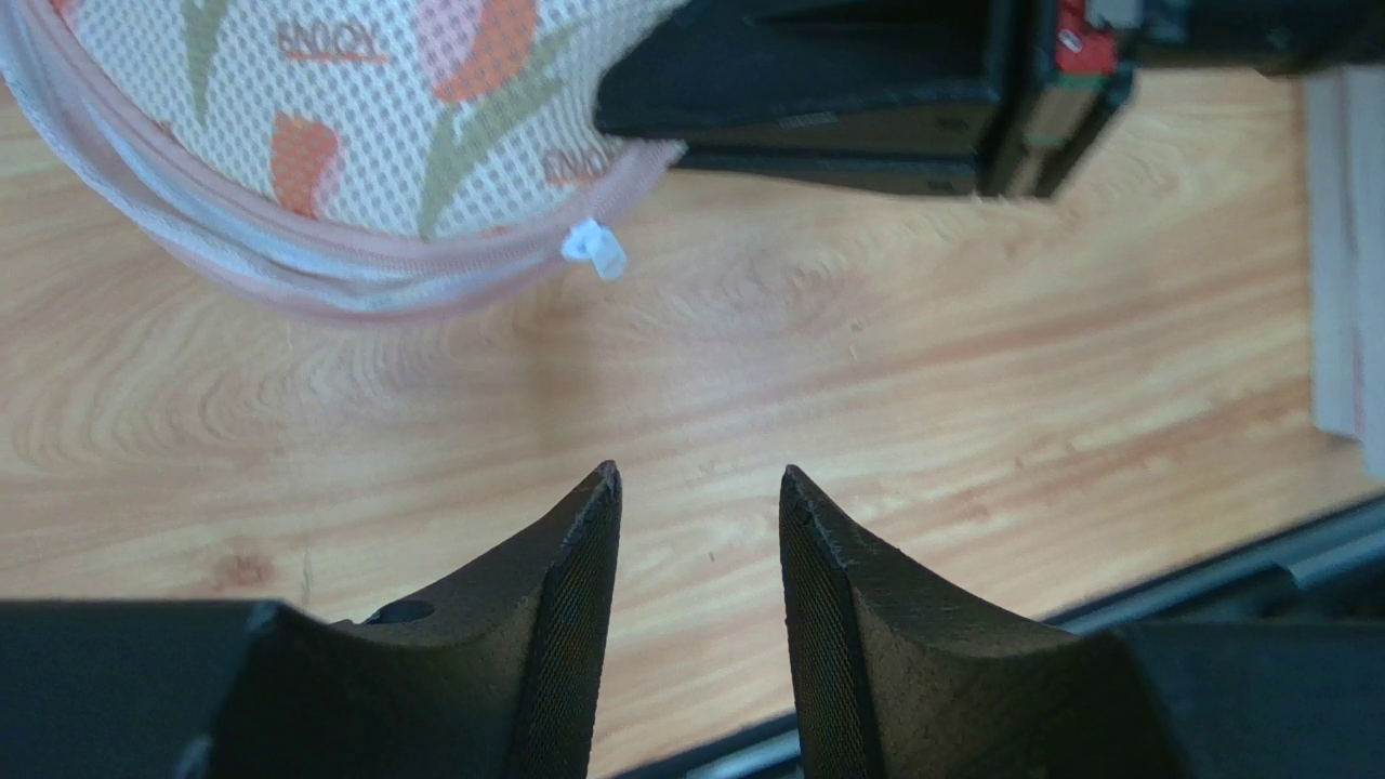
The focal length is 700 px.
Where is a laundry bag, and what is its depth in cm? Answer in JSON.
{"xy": [348, 147], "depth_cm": 14.9}
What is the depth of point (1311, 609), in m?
0.34
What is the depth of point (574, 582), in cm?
9.3
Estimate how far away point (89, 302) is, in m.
0.19
